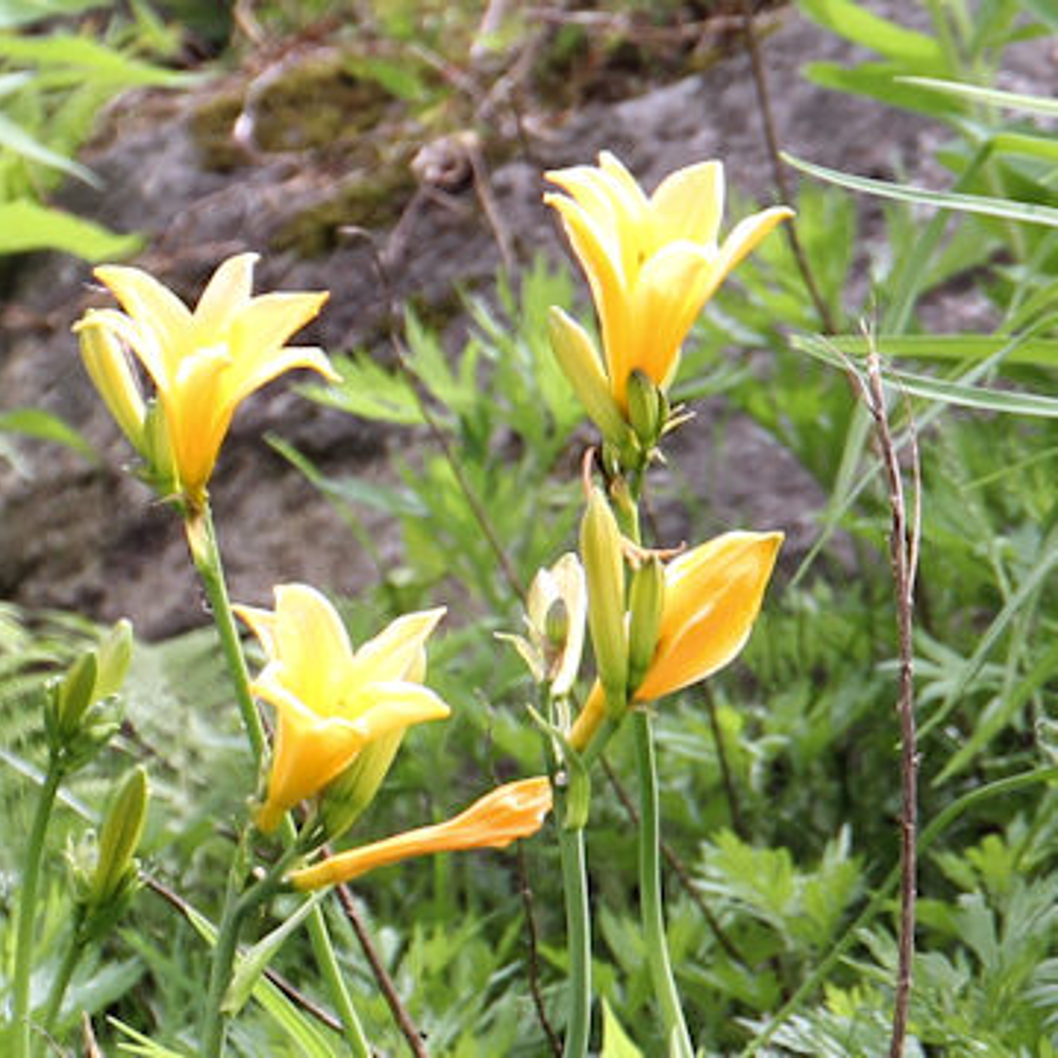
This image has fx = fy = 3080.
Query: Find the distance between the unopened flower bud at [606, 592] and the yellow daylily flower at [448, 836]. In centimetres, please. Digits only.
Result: 9.6
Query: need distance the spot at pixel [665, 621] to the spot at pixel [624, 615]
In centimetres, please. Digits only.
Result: 1.4
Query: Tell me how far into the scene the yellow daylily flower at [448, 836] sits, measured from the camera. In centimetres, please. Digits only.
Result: 100.4
